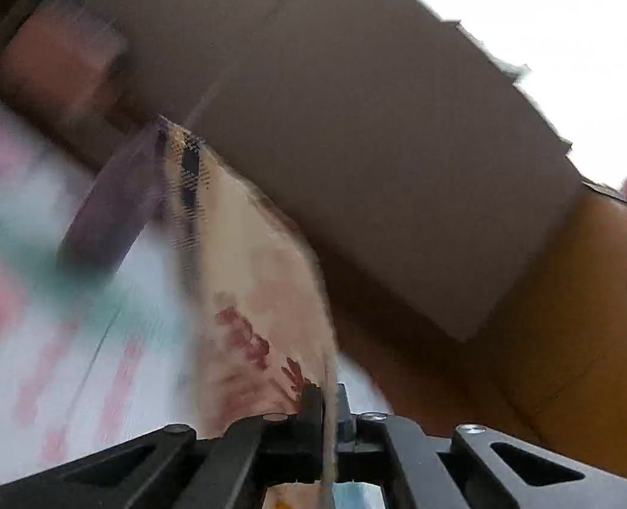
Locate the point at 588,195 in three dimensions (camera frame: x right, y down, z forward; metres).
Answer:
(1.073, -0.251, 1.515)

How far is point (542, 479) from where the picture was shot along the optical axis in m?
0.072

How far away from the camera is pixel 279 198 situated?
152.6 cm

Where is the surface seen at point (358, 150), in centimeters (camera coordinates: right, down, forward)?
(15.4, -35.9, 151.8)

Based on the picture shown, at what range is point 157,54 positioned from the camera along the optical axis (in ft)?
4.303

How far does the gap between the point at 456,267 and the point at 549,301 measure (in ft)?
1.302

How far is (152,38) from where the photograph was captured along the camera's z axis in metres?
1.292

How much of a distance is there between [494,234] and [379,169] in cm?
54.5

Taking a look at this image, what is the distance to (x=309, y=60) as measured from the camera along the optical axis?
1407mm

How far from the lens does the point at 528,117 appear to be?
1565mm

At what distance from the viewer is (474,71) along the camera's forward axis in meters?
1.478

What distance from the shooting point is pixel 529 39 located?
1.547 m

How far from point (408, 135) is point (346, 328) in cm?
74.3

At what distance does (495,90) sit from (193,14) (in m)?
1.109

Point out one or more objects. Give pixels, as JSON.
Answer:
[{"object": "shopping bag", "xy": [242, 271]}]

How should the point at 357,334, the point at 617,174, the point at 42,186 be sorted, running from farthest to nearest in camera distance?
the point at 617,174, the point at 357,334, the point at 42,186

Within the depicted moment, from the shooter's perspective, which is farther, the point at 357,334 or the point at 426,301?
the point at 426,301

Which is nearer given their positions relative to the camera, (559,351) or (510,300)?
(559,351)
